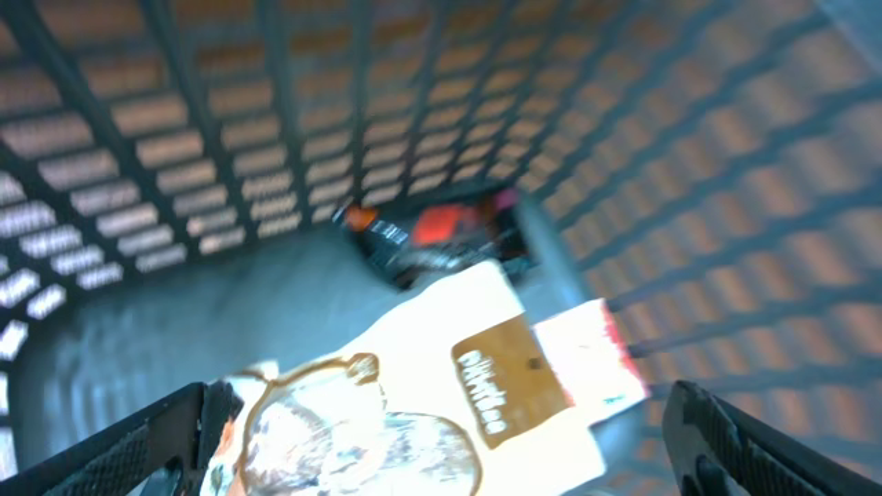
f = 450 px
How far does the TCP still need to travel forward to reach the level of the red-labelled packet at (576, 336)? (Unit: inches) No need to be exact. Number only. 7
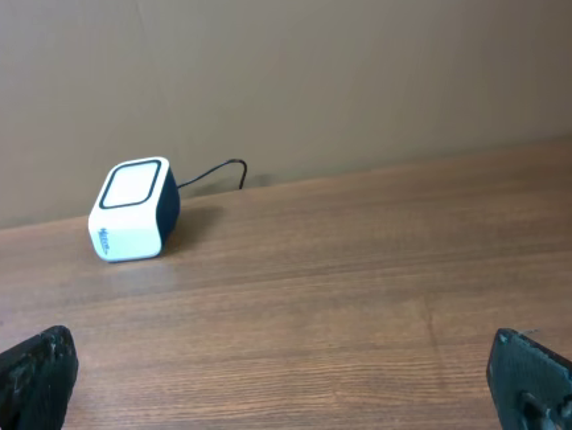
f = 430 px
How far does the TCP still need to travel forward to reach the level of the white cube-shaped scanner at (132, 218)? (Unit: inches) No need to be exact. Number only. 15
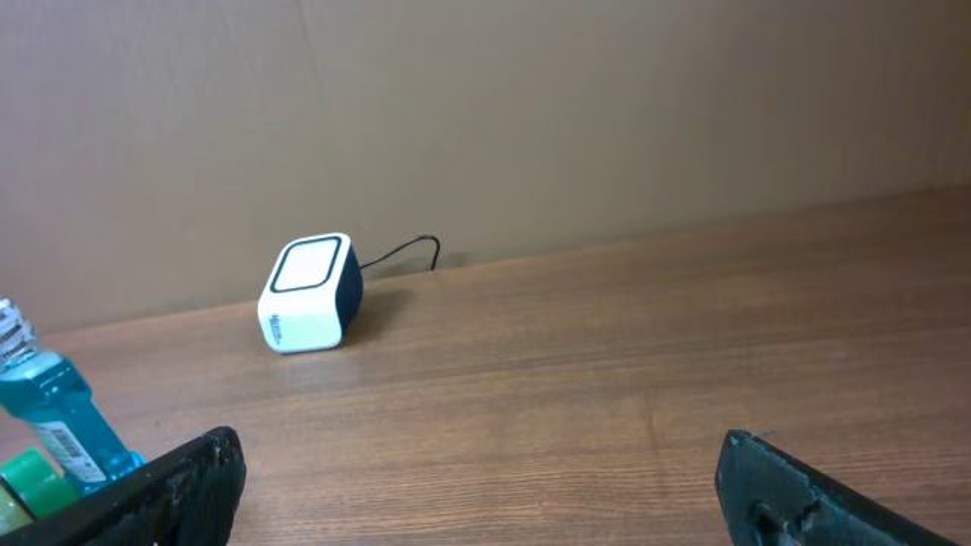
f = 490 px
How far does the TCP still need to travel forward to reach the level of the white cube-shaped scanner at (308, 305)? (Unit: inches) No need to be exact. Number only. 15
